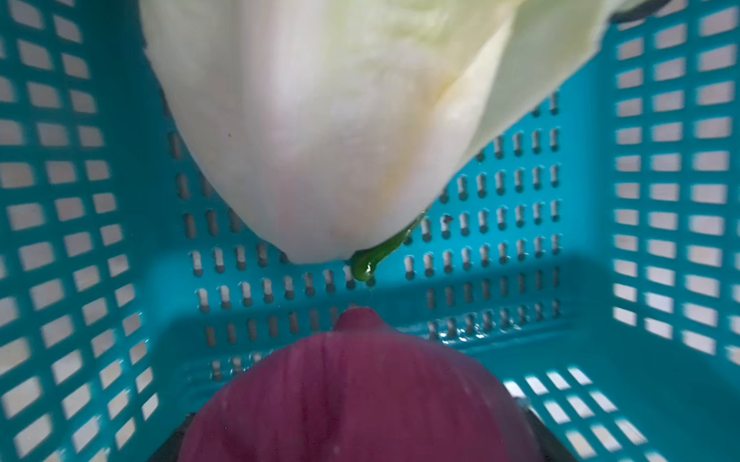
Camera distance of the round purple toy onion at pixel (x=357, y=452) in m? 0.055 metres
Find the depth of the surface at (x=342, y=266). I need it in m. 0.159 metres
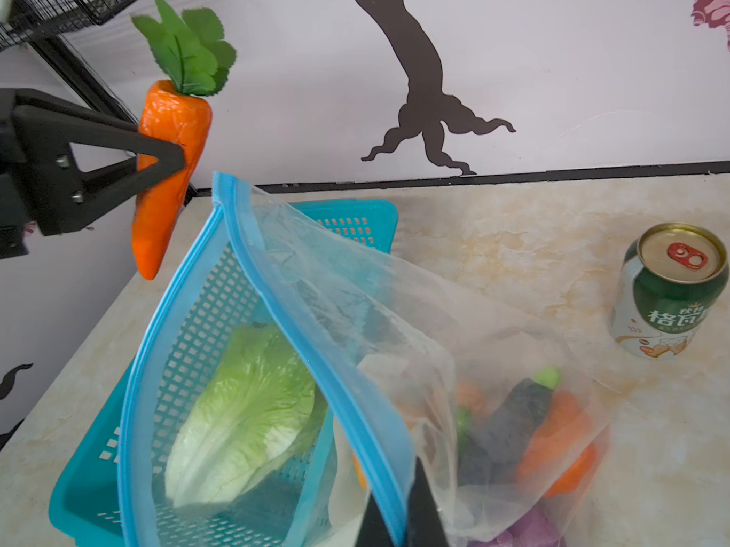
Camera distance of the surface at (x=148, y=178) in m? 0.257 metres
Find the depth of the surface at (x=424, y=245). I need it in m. 0.491 metres
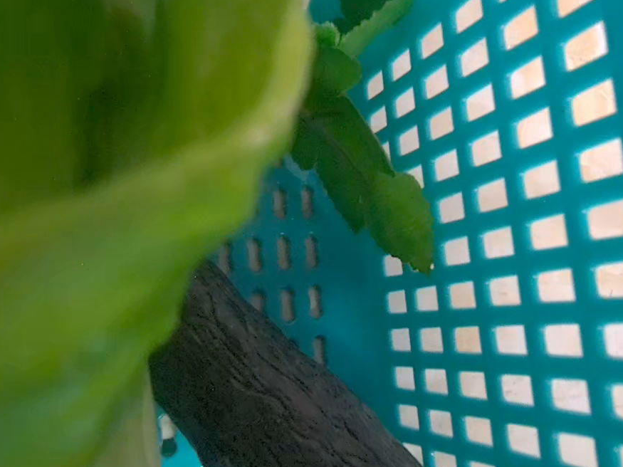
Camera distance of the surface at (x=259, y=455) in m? 0.103 metres
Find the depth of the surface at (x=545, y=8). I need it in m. 0.099 metres
